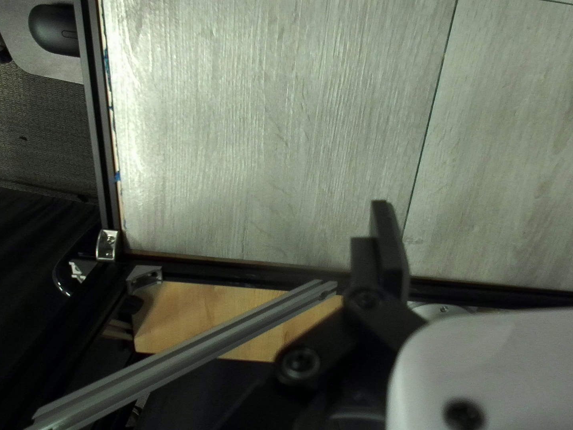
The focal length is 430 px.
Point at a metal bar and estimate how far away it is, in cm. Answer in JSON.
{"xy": [145, 380], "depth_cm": 34.9}
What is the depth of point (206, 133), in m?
0.425
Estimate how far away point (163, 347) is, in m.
0.554
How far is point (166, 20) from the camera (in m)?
0.378
